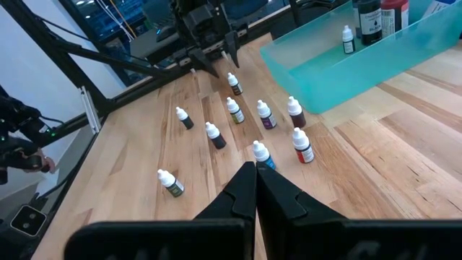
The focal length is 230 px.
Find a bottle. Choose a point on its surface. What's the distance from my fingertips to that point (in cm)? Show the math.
Where the fingertips would meet: pixel (257, 170), depth ≈ 10.9 cm
Bottle: pixel (302, 144), depth ≈ 27.1 cm
Ahead = object depth − fingertip depth = 27.1 − 10.9 = 16.2 cm
Right of the fingertips ≈ 6.7 cm
Down from the fingertips ≈ -0.2 cm
Total distance = √(ahead² + right² + down²) = √(16.2² + 6.7² + (-0.2)²) = 17.5 cm
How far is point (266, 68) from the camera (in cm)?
53.0
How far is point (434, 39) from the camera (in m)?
0.312
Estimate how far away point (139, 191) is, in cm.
37.9
